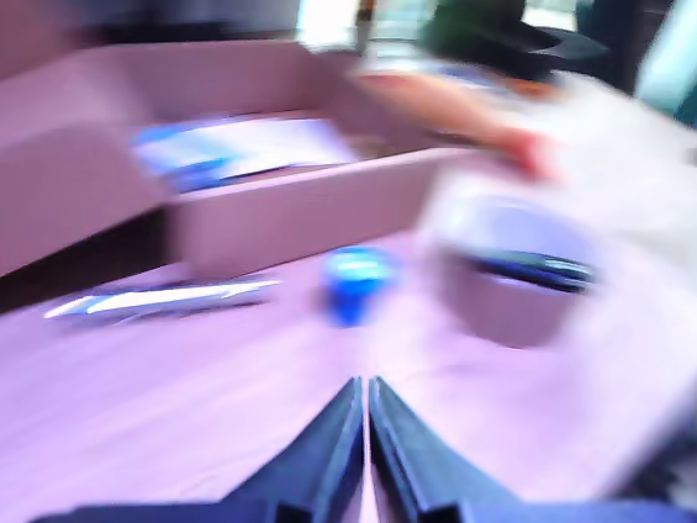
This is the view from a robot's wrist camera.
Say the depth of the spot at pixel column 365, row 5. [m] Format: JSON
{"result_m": 0.737}

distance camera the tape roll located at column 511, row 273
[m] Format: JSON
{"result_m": 0.326}

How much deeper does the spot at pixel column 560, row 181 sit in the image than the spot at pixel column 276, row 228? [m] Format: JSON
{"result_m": 0.198}

